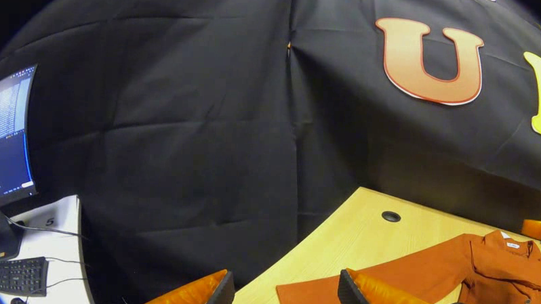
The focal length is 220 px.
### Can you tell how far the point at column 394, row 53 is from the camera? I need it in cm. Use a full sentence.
In camera coordinates, the point at column 394, row 53 has a depth of 44.7 centimetres.

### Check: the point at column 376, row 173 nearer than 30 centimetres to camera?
Nope

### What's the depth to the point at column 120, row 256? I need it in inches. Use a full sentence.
In camera coordinates, the point at column 120, row 256 has a depth of 19.6 inches.

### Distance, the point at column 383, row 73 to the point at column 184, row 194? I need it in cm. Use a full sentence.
From the point at column 383, row 73 to the point at column 184, row 194 it is 64.6 centimetres.

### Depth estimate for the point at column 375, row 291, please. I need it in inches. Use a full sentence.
The range from the camera to the point at column 375, row 291 is 3.5 inches.

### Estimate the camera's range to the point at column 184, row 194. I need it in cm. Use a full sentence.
The estimated depth of the point at column 184, row 194 from the camera is 56.0 centimetres.

